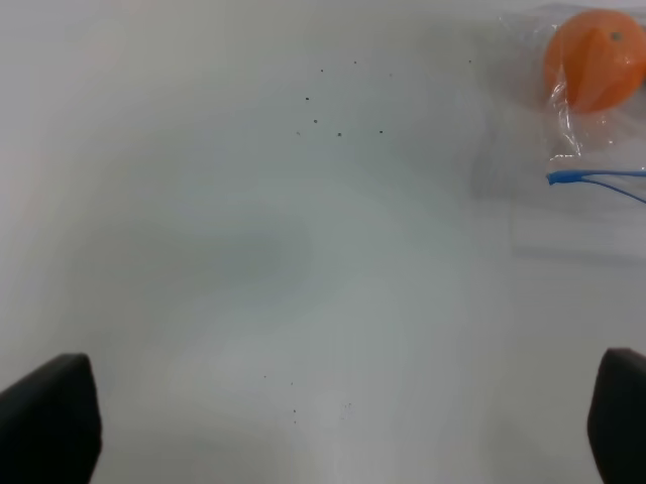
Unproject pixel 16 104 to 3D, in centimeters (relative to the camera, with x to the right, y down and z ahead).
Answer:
(-24.3, -10.7, 49.4)

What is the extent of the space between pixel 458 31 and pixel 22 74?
371 mm

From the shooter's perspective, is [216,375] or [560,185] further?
[560,185]

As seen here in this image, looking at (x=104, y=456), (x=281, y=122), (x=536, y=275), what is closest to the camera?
(x=104, y=456)

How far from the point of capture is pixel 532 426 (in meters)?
0.36

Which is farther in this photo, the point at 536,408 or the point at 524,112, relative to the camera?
the point at 524,112

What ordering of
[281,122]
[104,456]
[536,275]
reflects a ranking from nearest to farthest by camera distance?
[104,456]
[536,275]
[281,122]

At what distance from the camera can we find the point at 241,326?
39.2 cm

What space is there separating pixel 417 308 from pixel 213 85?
25.3 centimetres

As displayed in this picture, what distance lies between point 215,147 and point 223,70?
8.4cm

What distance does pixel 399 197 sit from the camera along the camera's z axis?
44.7 centimetres

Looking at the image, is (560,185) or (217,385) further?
(560,185)

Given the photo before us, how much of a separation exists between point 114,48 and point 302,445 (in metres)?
0.37

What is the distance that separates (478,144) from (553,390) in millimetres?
194

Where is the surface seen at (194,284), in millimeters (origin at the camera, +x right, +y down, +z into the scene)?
(-85, 31, 408)

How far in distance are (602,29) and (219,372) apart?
362 mm

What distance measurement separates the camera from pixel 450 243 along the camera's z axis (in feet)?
1.40

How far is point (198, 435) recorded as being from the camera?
14.02 inches

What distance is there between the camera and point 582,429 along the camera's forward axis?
359 mm

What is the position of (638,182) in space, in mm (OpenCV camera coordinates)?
(232, -41, 454)

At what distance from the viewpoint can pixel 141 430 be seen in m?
0.36

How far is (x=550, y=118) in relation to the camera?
48.8 cm

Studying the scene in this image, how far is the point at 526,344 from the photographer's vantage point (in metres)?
0.39
